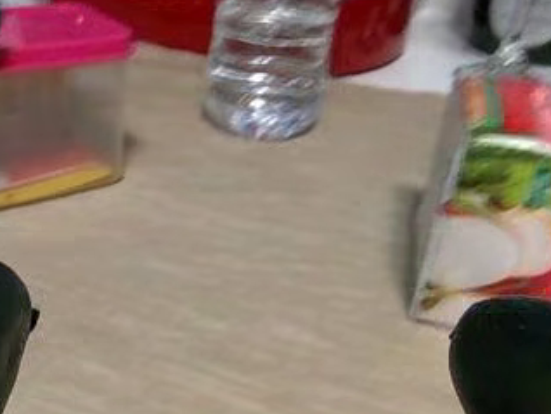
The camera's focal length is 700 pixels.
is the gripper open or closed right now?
it's open
What is the direct line distance between the spot at pixel (134, 210) and the small carton located at (548, 215)?
Approximately 14 centimetres
Find the distance between the spot at pixel (158, 312) and the camera.
Approximately 22 centimetres
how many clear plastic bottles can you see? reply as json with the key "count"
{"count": 1}
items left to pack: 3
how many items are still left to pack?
3 items
Compute the depth of the small carton located at (548, 215) in camera coordinates.
Approximately 21 centimetres
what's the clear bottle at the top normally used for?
it's normally used for holding water or another drink.
